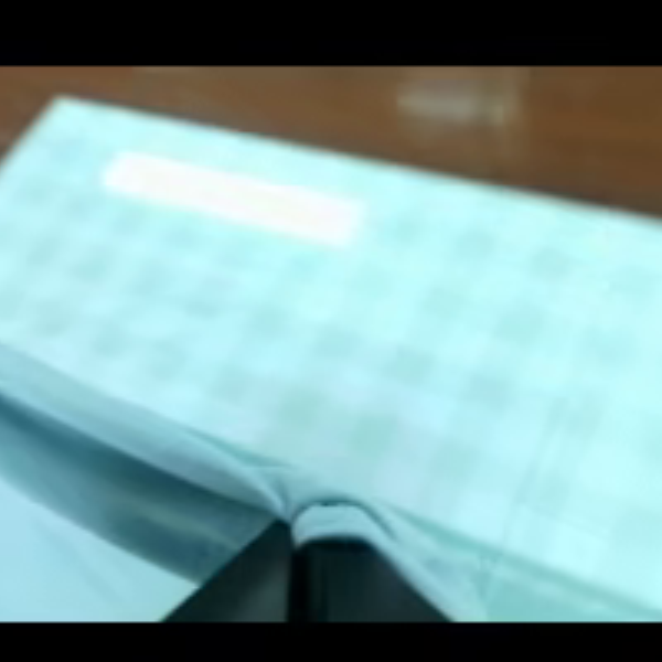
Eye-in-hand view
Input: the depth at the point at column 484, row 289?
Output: 645 millimeters
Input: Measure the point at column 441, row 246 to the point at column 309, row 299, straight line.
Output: 124 millimeters
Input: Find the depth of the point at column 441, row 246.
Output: 675 millimeters
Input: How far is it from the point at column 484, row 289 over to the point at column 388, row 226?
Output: 110 millimeters
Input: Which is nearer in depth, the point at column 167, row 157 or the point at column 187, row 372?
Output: the point at column 187, row 372
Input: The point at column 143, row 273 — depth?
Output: 716 millimeters
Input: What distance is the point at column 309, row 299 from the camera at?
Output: 668 millimeters
